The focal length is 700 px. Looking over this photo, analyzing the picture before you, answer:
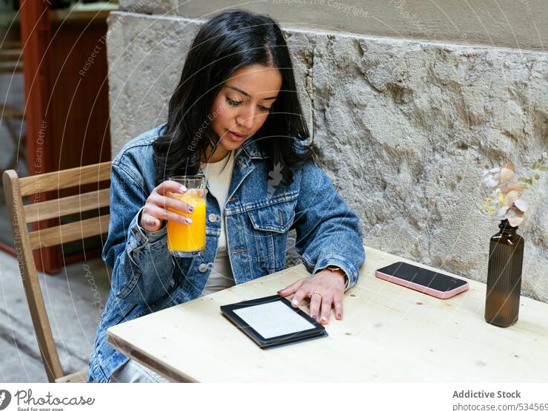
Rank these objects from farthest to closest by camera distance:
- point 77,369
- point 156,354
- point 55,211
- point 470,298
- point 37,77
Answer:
point 37,77 > point 77,369 > point 55,211 > point 470,298 > point 156,354

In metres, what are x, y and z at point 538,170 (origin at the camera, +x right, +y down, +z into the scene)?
(0.51, -0.07, 1.36)

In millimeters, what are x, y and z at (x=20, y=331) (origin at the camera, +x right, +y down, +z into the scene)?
(-966, 480, 2677)

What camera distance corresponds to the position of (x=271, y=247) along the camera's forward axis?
5.25ft

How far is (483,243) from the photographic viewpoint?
4.80ft

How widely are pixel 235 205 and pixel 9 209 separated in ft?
1.78

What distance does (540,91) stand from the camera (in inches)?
52.1

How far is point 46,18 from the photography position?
281 cm

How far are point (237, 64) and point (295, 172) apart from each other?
309 mm

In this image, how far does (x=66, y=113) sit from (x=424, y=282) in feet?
6.77

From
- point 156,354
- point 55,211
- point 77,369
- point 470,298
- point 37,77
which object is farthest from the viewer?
point 37,77

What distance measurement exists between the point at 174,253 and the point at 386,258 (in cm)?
54

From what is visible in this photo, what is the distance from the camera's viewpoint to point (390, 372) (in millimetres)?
1087

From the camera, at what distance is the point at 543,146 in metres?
1.35

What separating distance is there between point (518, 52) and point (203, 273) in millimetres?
774

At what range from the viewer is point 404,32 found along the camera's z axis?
152 centimetres

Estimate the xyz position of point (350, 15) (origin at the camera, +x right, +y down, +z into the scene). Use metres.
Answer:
(0.17, -0.43, 1.61)

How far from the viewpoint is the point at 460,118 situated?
145 centimetres

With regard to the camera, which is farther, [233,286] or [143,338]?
[233,286]

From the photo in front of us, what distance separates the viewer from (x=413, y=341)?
1.19 m

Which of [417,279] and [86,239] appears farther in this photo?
[86,239]

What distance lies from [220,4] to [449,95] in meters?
0.74
